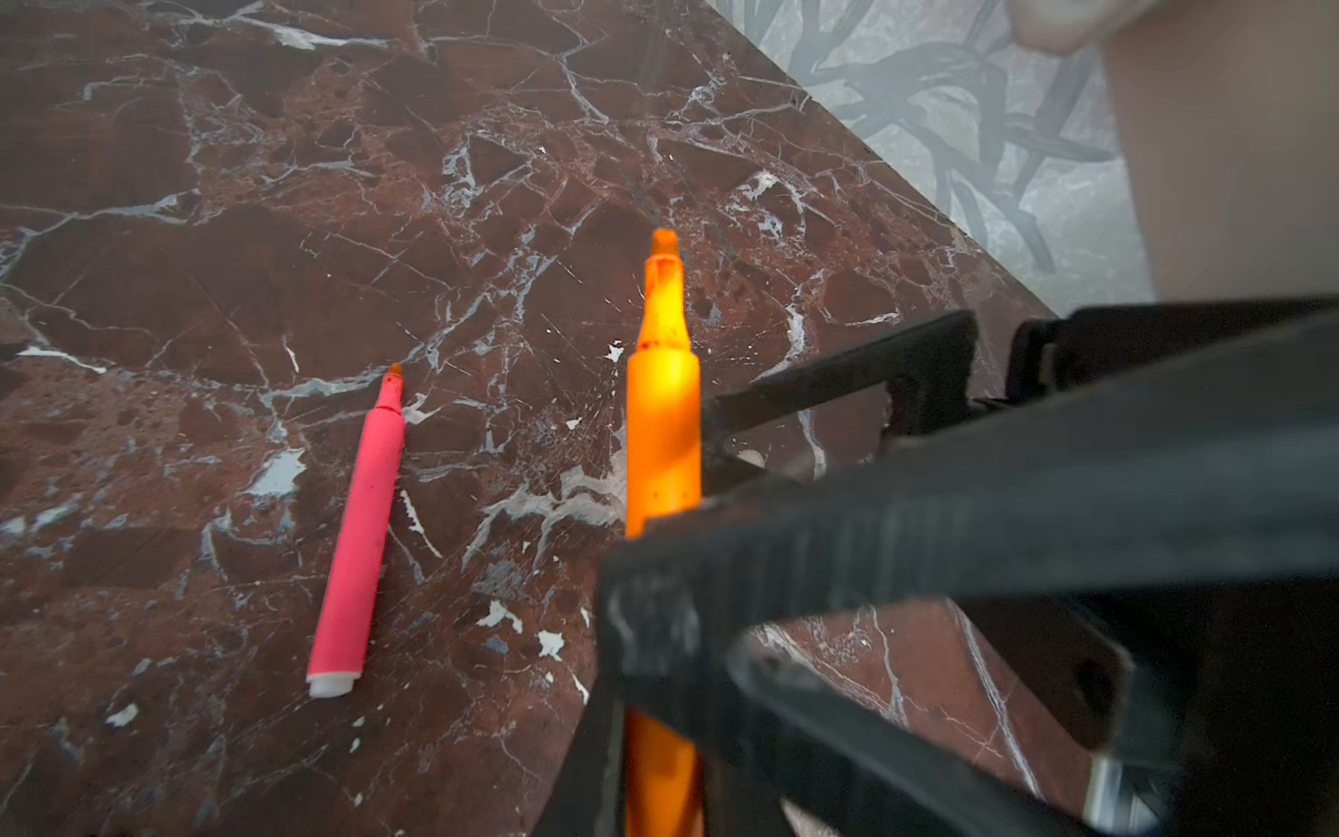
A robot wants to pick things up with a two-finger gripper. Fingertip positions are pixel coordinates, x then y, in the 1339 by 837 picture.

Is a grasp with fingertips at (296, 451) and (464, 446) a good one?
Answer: Yes

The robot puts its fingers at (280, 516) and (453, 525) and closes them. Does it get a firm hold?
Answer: Yes

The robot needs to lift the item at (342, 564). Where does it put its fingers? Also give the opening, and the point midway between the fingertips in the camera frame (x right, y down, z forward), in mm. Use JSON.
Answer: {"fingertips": [[319, 505], [424, 506]], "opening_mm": 37, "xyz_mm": [-118, 34, 189]}

